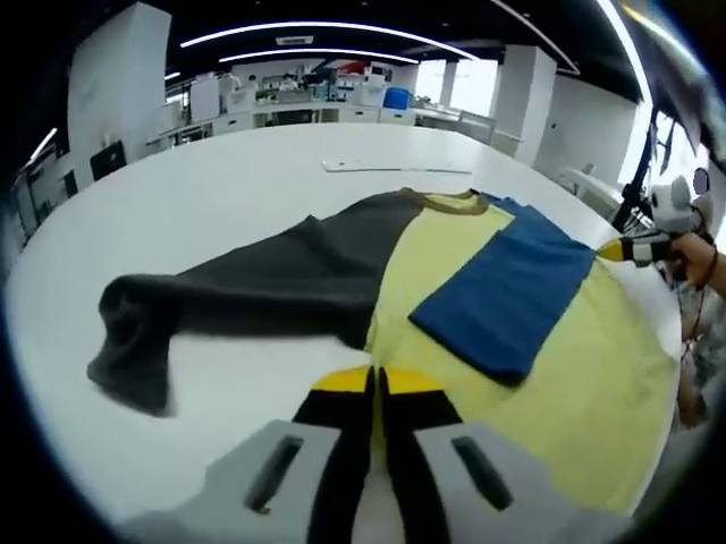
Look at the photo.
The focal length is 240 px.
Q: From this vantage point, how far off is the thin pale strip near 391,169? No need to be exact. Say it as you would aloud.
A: Thirty-nine centimetres.
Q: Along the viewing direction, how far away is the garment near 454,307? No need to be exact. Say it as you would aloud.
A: Sixteen centimetres.
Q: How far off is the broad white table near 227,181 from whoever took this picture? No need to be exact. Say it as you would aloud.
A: Thirty-two centimetres.
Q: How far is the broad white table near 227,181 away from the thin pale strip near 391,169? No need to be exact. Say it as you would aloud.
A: Twenty-eight centimetres.
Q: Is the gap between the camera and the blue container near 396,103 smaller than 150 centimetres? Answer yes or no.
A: No.
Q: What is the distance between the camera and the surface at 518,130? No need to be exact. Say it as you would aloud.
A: Three hundred nine centimetres.
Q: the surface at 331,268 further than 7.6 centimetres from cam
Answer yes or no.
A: Yes.
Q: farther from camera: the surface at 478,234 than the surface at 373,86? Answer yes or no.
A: No.
